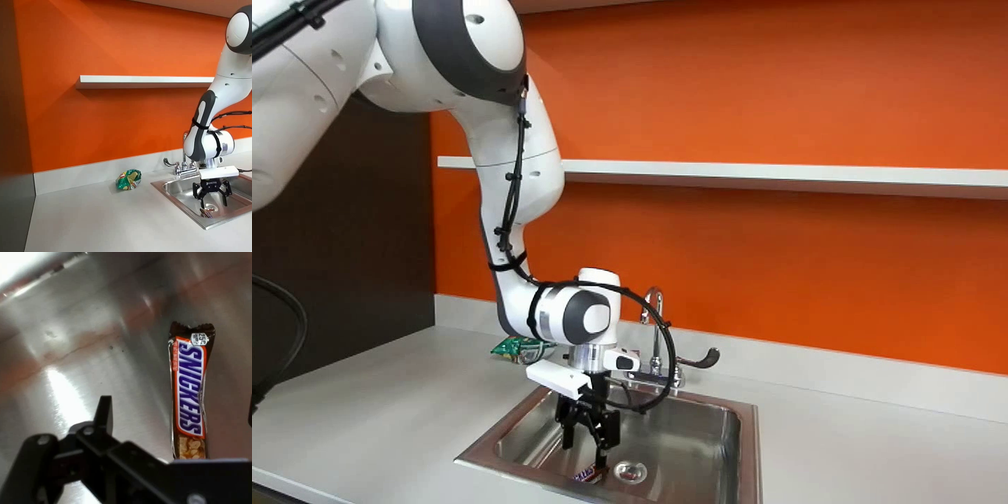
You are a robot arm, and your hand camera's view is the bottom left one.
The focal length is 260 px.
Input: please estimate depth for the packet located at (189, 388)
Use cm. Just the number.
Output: 21
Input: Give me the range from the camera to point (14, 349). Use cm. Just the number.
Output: 24
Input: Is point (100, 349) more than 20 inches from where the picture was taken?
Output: no
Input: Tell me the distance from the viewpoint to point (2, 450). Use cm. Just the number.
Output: 26
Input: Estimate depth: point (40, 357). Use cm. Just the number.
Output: 24
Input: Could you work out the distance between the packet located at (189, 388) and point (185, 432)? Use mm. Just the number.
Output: 40
